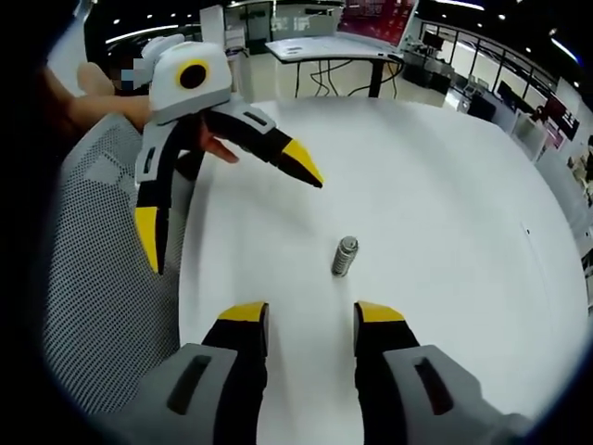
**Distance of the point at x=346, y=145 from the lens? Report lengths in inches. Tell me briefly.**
The point at x=346, y=145 sits 12.2 in from the camera.

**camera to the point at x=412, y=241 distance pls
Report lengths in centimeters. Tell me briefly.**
The point at x=412, y=241 sits 20.2 cm from the camera.

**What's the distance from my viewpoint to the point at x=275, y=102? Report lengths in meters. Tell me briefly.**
The camera sees the point at x=275, y=102 at a depth of 0.430 m.

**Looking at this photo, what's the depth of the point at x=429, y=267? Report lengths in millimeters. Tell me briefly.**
The point at x=429, y=267 appears at a camera distance of 182 mm.

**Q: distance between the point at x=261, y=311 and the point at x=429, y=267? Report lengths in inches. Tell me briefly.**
The point at x=261, y=311 and the point at x=429, y=267 sit about 7.2 in from each other.

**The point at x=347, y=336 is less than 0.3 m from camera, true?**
Yes

